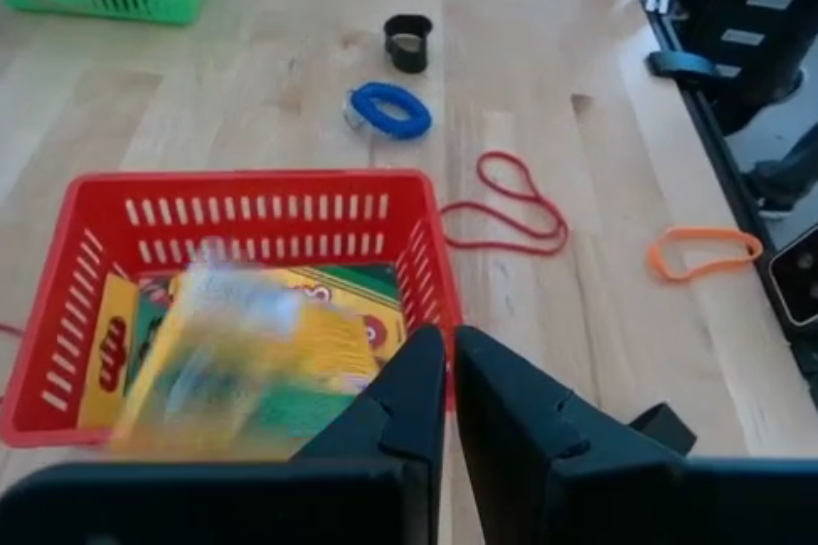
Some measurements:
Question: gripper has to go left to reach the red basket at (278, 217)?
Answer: yes

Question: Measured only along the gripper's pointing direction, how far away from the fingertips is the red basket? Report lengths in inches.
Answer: 5.7 inches

